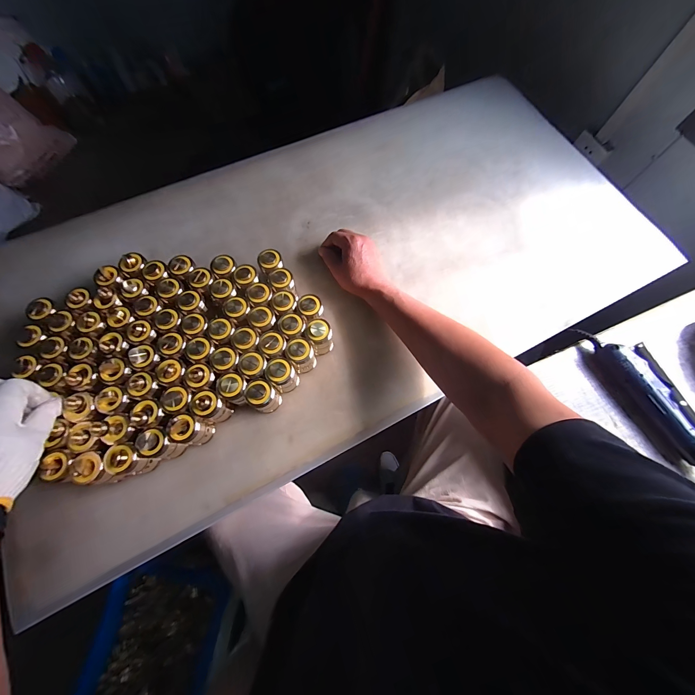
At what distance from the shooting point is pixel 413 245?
55.8cm

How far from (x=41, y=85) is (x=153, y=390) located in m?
2.108

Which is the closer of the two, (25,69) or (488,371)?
(488,371)

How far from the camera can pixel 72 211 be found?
139.6cm

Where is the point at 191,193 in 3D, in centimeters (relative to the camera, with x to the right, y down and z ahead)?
(-30.8, -30.4, 59.2)

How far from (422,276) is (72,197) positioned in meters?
1.707

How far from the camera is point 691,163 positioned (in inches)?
23.21

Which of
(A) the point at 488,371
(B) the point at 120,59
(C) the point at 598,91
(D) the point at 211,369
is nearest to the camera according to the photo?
(A) the point at 488,371

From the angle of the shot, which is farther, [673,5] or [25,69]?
[25,69]

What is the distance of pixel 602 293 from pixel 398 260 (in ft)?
1.204

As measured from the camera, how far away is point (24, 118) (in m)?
1.387

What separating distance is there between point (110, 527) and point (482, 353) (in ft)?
1.731

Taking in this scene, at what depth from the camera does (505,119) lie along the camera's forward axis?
0.650 meters

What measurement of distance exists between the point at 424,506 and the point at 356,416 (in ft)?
0.692

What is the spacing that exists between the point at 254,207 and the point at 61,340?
1.235 ft

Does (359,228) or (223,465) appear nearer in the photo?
(223,465)

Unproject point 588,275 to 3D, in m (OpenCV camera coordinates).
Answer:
(0.439, -0.131, 0.545)

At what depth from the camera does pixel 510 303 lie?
20.55 inches

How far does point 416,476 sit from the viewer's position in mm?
581

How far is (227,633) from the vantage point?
29.39 inches

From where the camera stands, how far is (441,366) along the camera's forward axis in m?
0.392

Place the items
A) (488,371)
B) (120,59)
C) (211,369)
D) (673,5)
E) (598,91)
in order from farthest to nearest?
(120,59) → (598,91) → (673,5) → (211,369) → (488,371)

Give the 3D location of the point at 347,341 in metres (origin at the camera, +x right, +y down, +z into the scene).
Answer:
(0.000, -0.009, 0.497)
